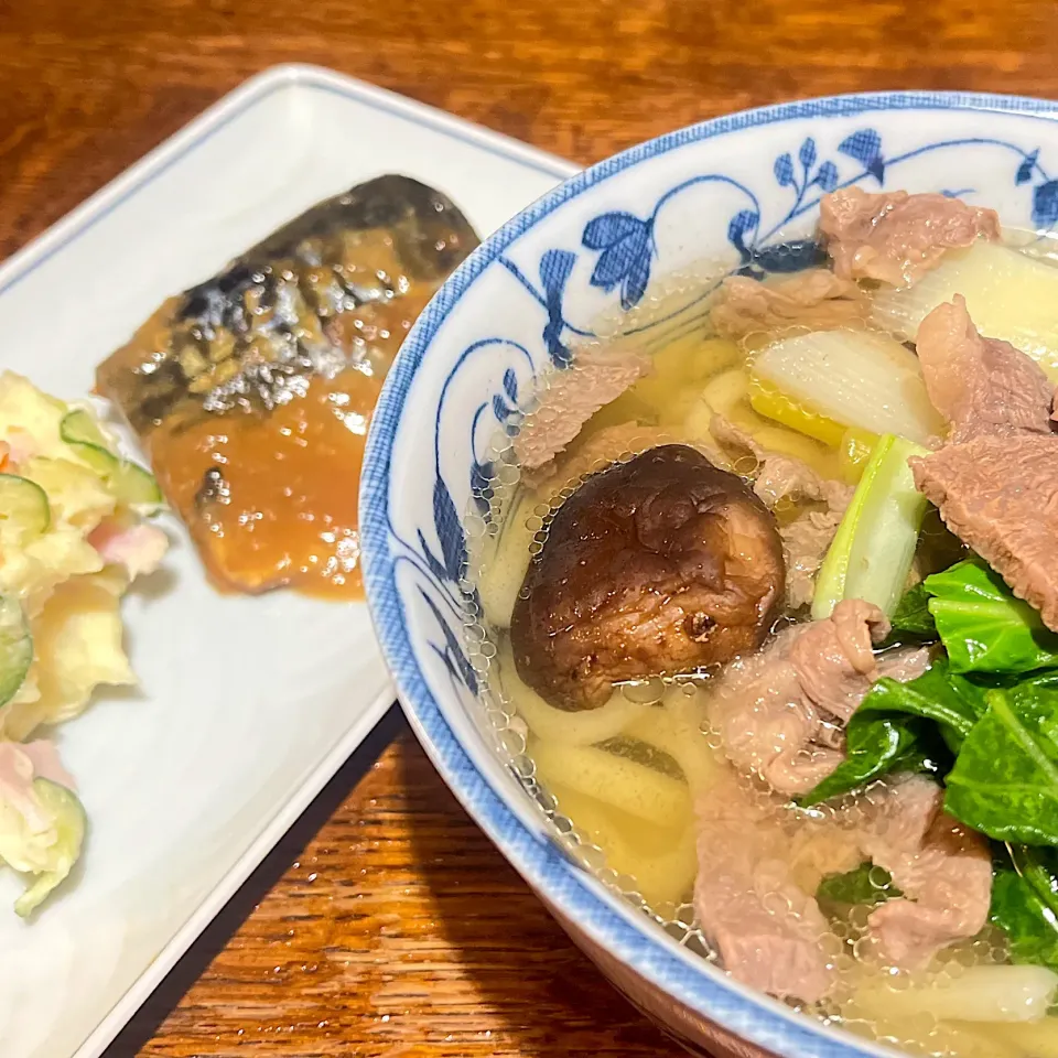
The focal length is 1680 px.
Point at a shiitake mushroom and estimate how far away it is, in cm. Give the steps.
Location: (647, 579)
Edge pixels: (517, 669), (759, 501)
Size in pixels = sqrt((759 - 517)^2 + (669 - 501)^2) = 295 px
True size ≈ 4.5 cm
Distance from the camera = focal length * true size / size in pixels = 1680 * 4.5 / 295 = 25.6 cm
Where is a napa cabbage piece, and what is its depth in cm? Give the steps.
Location: (874, 533)
Edge pixels: (821, 619), (909, 441)
Size in pixels = sqrt((909 - 821)^2 + (619 - 441)^2) = 199 px
True size ≈ 3.1 cm
Distance from the camera = focal length * true size / size in pixels = 1680 * 3.1 / 199 = 26.2 cm
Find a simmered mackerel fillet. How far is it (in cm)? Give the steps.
Location: (285, 381)
Edge pixels: (203, 560), (388, 176)
Size in pixels = sqrt((388 - 203)^2 + (560 - 176)^2) = 426 px
True size ≈ 9.3 cm
Distance from the camera = focal length * true size / size in pixels = 1680 * 9.3 / 426 = 36.7 cm
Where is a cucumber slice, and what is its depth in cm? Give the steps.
Location: (62, 845)
Edge pixels: (25, 917), (68, 790)
Size in pixels = sqrt((68 - 25)^2 + (917 - 790)^2) = 134 px
True size ≈ 2.4 cm
Distance from the camera = focal length * true size / size in pixels = 1680 * 2.4 / 134 = 30.1 cm
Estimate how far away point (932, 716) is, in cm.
23.7
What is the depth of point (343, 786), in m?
0.309
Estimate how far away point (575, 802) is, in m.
0.255
